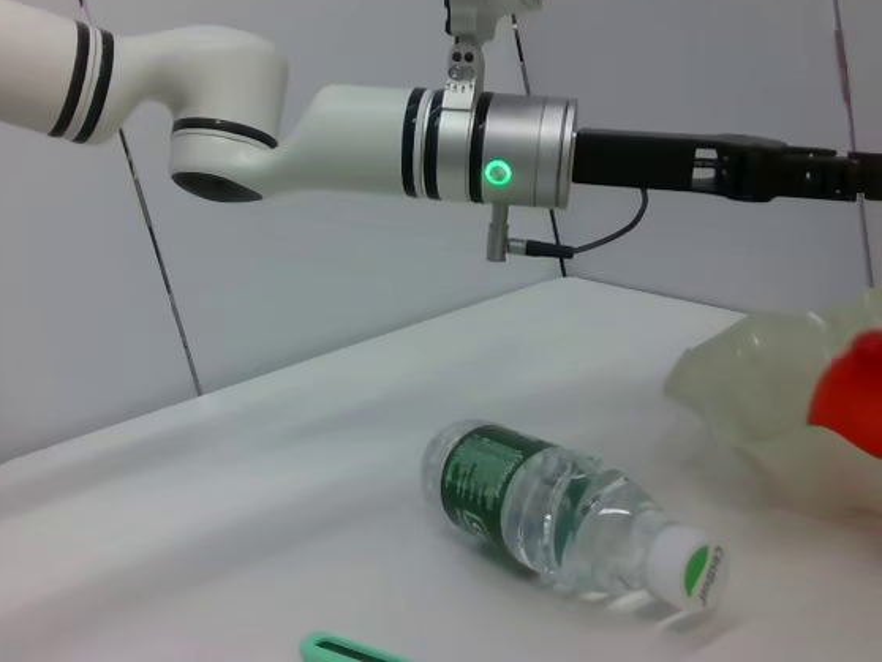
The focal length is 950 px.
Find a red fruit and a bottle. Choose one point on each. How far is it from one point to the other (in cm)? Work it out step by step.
Red fruit: pixel (848, 392), depth ≈ 46.7 cm
Bottle: pixel (546, 503), depth ≈ 43.6 cm
Difference across the image ≈ 15.7 cm
Depth difference = 46.7 - 43.6 = 3.1 cm
Straight-line distance = sqrt(difference across the image^2 + depth difference^2) = sqrt(15.7^2 + 3.1^2) = 16.0 cm
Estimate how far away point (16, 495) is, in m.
0.754
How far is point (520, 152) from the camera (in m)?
0.456
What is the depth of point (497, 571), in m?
0.483
